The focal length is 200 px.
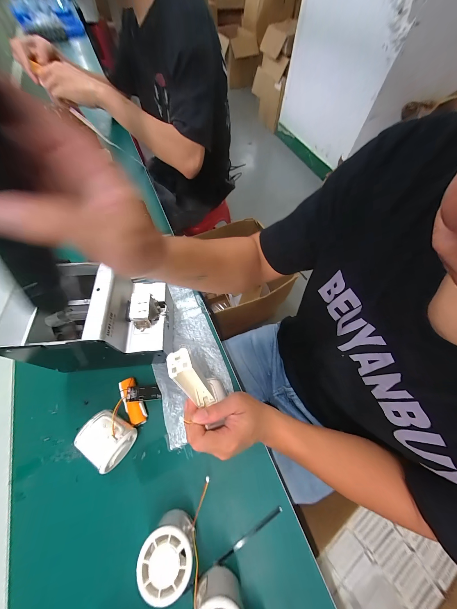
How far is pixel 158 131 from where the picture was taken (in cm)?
47.8

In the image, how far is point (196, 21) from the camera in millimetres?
479

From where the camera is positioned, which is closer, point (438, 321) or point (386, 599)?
point (438, 321)

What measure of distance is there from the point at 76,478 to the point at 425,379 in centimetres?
45.5

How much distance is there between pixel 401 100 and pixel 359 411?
1890 millimetres

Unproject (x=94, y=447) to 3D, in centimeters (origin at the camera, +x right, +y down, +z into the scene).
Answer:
(-17.9, 19.1, 27.2)

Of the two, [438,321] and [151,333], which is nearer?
[438,321]

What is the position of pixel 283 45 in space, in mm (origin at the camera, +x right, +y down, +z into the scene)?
(410, -1941, 1533)

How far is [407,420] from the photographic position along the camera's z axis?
231 millimetres

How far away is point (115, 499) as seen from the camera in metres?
0.286

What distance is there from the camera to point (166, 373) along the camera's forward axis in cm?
35.5

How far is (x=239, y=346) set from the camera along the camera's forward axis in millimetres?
578

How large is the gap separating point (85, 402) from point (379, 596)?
97.2 centimetres

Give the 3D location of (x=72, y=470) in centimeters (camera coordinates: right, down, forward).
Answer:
(-22.6, 24.1, 29.7)

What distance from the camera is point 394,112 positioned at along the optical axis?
50.87 inches

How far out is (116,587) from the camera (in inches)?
9.65

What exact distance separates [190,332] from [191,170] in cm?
45.0

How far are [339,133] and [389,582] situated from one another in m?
2.360

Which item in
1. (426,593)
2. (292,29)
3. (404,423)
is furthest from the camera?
(292,29)

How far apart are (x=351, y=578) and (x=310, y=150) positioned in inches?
93.37

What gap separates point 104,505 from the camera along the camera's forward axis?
281 millimetres

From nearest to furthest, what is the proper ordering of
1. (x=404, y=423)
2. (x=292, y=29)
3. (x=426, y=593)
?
(x=404, y=423), (x=426, y=593), (x=292, y=29)

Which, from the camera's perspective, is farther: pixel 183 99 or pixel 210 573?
pixel 183 99
